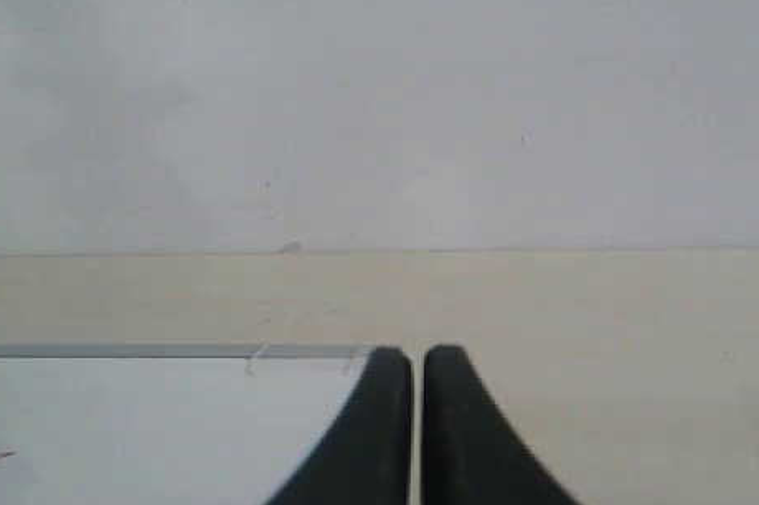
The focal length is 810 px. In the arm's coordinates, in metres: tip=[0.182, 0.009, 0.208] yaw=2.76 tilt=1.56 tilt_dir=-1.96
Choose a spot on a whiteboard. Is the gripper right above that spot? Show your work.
Whiteboard: at (99, 451)
Spot straight below the gripper: below the image
Offset right in the image ~ -0.202 m
Offset up in the image ~ 0.286 m
Image right, in the arm's axes = (cos(yaw), sin(yaw)) = (cos(2.76), sin(2.76)) = (-0.928, 0.372)
Image up, in the arm's axes = (-sin(yaw), cos(yaw)) = (-0.372, -0.928)
Move = offset right * image right + offset up * image up = -0.202 * (-0.928, 0.372) + 0.286 * (-0.372, -0.928) = (0.081, -0.341) m
Goal = tip + move = (0.182, 0.009) + (0.081, -0.341) = (0.263, -0.332) m
Distance to move = sqrt(0.081**2 + (-0.341)**2) = 0.350 m
Lined up (within 0.02 m)? 0.350 >= 0.02, so no
